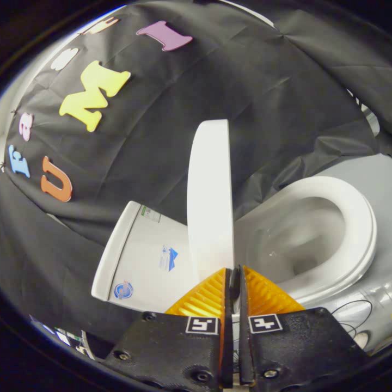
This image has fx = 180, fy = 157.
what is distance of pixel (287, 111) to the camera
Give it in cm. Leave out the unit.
73.2
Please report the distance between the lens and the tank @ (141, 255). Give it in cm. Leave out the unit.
43.0
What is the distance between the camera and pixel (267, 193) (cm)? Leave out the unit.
115.7
